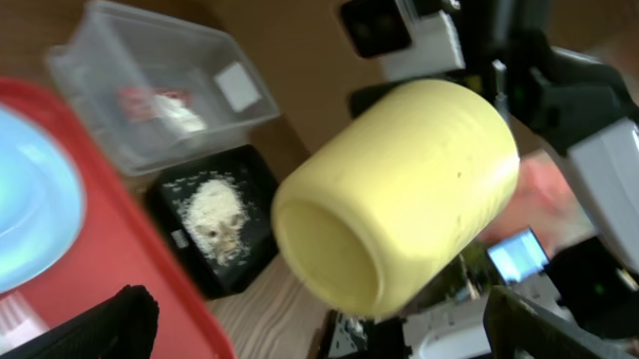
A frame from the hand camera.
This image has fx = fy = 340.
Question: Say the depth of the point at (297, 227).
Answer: About 13.9 cm.

